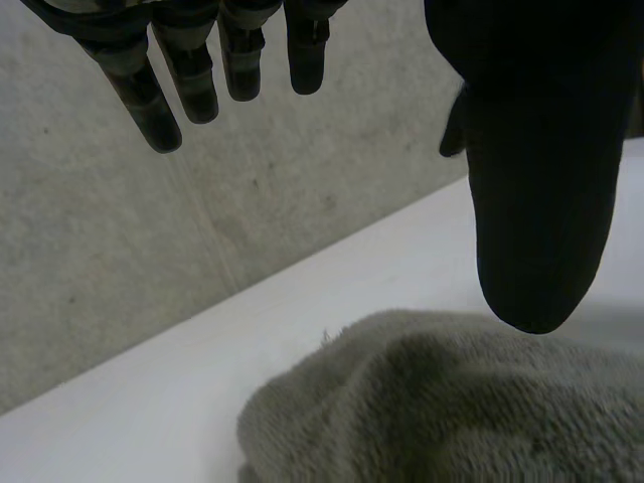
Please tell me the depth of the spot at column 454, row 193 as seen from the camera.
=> About 73.8 centimetres from the camera.
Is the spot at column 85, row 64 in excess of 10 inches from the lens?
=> yes
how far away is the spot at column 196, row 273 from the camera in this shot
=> The spot at column 196, row 273 sits about 61.6 centimetres away.
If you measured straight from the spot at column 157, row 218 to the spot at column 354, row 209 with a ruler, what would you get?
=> Close to 33.8 centimetres.
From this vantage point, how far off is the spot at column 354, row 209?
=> Estimated at 72.9 centimetres.
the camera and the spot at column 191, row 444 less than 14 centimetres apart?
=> no
